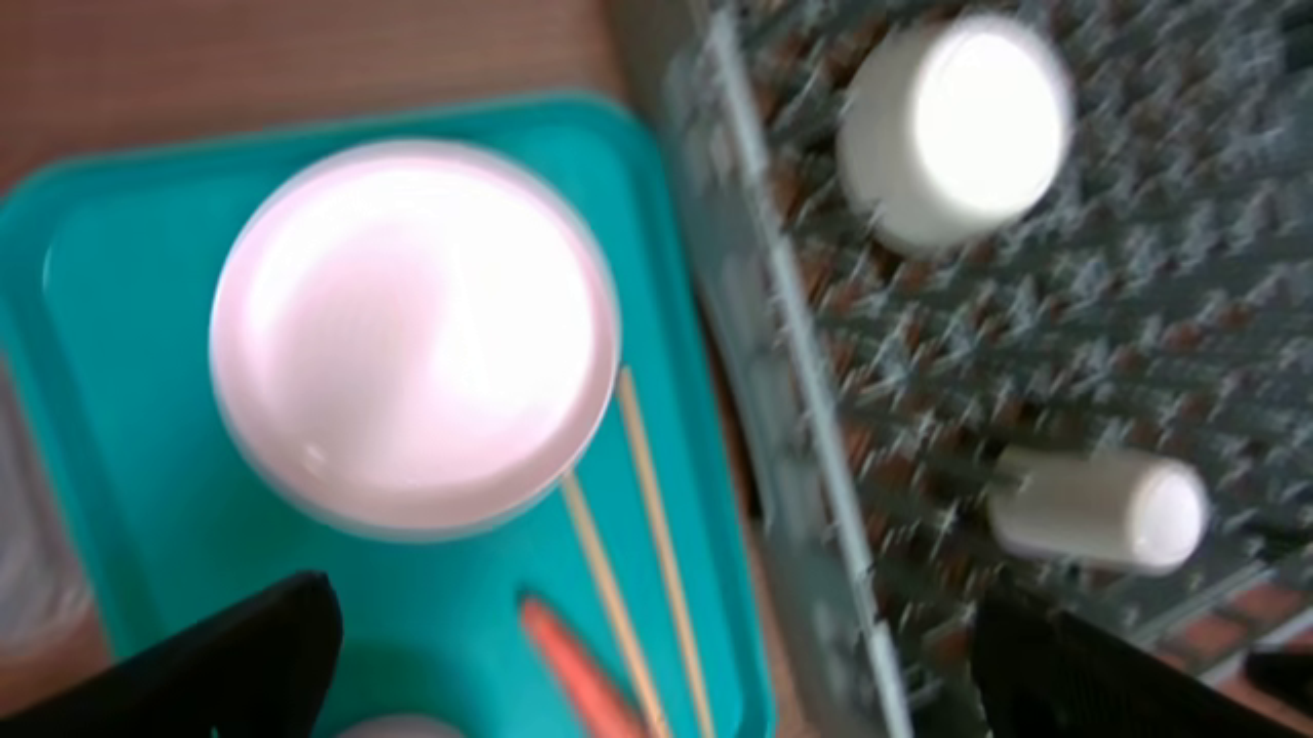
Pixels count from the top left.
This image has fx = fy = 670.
The dish rack @ (x=1104, y=329) stays put; to reach it, must the teal tray @ (x=120, y=224) move farther from the camera or closer to it? Answer in JSON. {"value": "farther"}
left or right: which way does the bowl @ (x=417, y=314) go to reach the teal tray @ (x=120, y=224)? Answer in JSON. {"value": "left"}
Quick one: the bowl @ (x=417, y=314) wider than 0.5 m? Answer in JSON. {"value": false}
Looking at this image, is the teal tray @ (x=120, y=224) placed to the right or the left of the dish rack @ (x=1104, y=329)? Answer in JSON. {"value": "left"}
